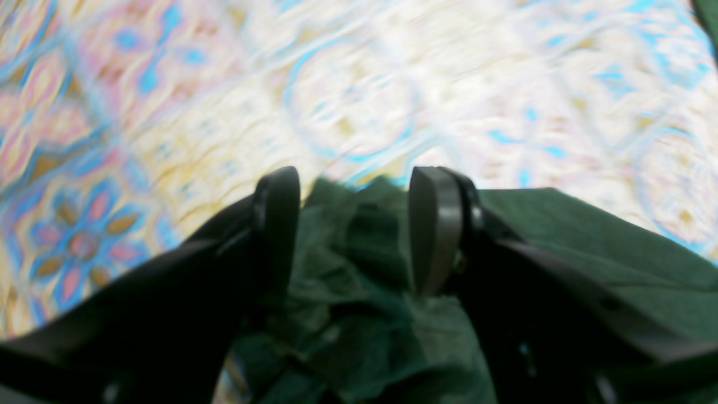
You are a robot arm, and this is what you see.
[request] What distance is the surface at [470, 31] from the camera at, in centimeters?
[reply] It's about 21.6 centimeters away.
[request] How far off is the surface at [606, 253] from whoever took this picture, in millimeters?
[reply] I'd say 198 millimeters.
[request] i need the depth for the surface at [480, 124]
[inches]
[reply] The depth is 8.1 inches.
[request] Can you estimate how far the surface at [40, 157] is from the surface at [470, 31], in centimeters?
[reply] It comes to 28.4 centimeters.
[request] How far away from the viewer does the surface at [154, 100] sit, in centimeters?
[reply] The surface at [154, 100] sits about 18.5 centimeters away.
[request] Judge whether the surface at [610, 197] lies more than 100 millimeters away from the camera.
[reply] Yes.
